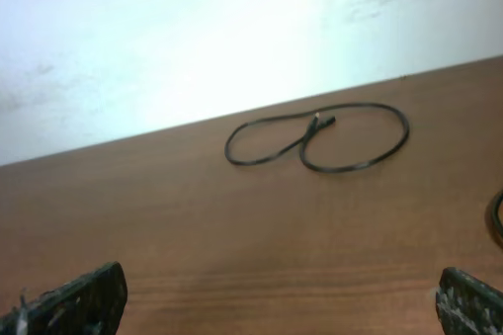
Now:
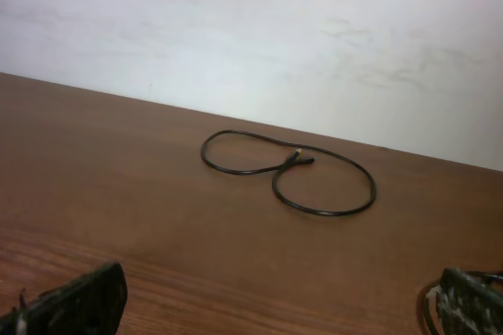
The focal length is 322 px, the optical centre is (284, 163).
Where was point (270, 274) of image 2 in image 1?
[322, 244]
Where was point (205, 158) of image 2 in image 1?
[231, 159]
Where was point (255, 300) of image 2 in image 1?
[315, 275]
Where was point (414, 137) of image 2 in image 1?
[433, 51]
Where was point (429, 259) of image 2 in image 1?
[487, 170]
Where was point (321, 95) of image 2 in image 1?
[319, 51]
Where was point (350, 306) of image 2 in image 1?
[413, 249]
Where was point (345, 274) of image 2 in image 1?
[398, 218]
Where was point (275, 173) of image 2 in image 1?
[300, 146]
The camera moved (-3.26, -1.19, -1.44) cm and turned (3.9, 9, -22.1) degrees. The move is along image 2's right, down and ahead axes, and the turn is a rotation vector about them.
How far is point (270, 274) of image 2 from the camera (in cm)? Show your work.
Match in image 1: (322, 244)
Lens distortion: small
Corrected for the turn = (322, 244) rotated by (-3.9, -9, 22.1) degrees = (235, 266)
Disparity in x = 235 - 270 = -35 px
Pixels from centre = 235 - 284 = -49 px
Depth = (focal length * move right - pixels from centre * move ahead) / disparity = (322 * (-3.26) - (-49) * (-1.44)) / (-35) = (-1049.72 - 70.56) / (-35) = -1120.28 / (-35) = 32.0 cm
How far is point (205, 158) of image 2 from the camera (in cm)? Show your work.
Match in image 1: (231, 159)
Lens distortion: small
Corrected for the turn = (231, 159) rotated by (-3.9, -9, 22.1) degrees = (180, 150)
Disparity in x = 180 - 205 = -25 px
Pixels from centre = 180 - 284 = -104 px
Depth = (focal length * move right - pixels from centre * move ahead) / disparity = (322 * (-3.26) - (-104) * (-1.44)) / (-25) = (-1049.72 - 149.76) / (-25) = -1199.48 / (-25) = 48.0 cm
